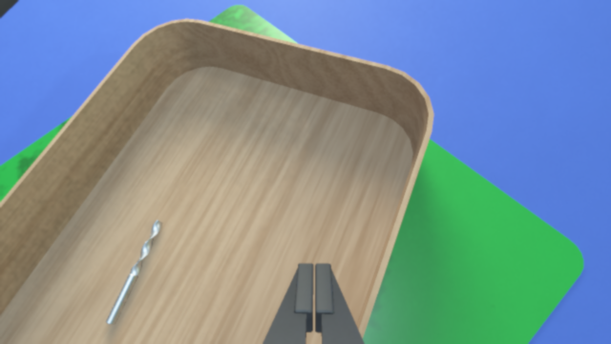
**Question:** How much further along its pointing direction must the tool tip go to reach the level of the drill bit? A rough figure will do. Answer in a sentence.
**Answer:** Along the gripper's pointing direction, the drill bit lies ahead of the fingertips by 5cm.

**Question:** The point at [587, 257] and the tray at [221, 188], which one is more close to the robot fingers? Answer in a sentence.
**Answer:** When the point at [587, 257] and the tray are compared by distance to the fingertips, the closer is the tray.

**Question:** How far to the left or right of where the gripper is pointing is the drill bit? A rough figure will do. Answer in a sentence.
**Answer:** The arm's lateral step to align the jaws with the drill bit is 11cm left.

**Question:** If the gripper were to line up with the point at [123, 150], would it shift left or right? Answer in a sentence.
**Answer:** With respect to the fingers, the point at [123, 150] is located on the left.

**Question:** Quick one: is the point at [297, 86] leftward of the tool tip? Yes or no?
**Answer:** Yes

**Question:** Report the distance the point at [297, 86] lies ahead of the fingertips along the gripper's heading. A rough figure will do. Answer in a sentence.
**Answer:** Only counting the approach direction, the point at [297, 86] is forward of the fingertip plane by 14cm.

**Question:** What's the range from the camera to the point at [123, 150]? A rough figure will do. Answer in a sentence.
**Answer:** From where the picture was taken, the point at [123, 150] is about 24cm away.

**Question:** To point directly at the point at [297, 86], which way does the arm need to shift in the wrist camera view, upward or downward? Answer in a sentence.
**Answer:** The gripper, to aim squarely at the point at [297, 86], must move in the image up.

